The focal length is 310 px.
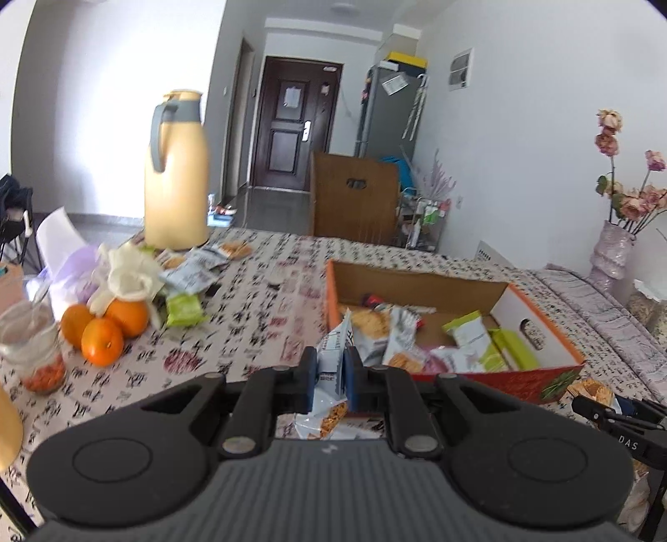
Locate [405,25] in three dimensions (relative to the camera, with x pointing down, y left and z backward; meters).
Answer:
(-3.026, -0.900, -2.753)

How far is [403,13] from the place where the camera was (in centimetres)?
245.0

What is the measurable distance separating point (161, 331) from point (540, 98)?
172.9 cm

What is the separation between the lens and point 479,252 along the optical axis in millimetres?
1664

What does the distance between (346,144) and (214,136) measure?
7.737 ft

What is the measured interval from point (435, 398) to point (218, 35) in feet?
9.753

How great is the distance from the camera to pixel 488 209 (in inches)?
63.83

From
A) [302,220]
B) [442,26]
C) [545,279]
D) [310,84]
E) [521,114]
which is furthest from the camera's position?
[310,84]

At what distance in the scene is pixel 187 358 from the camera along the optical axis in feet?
1.041

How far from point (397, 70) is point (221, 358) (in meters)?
3.200

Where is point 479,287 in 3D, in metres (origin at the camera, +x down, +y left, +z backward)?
(0.017, -0.253, -0.488)

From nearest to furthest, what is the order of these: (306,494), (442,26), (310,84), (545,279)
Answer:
(306,494) < (545,279) < (442,26) < (310,84)

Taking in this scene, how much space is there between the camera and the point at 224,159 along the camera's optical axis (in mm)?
3229

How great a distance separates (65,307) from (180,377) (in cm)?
17.8

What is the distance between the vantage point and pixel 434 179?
7.875ft

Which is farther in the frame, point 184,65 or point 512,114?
point 184,65

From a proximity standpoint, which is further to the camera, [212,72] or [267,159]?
[267,159]

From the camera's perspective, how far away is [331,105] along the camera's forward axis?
423.3cm

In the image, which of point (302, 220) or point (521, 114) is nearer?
point (521, 114)

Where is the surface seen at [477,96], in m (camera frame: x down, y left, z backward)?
(-1.242, -1.004, -1.697)

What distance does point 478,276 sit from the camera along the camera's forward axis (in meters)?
0.697

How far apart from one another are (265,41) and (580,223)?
4.712 m

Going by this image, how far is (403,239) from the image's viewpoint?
2303 millimetres
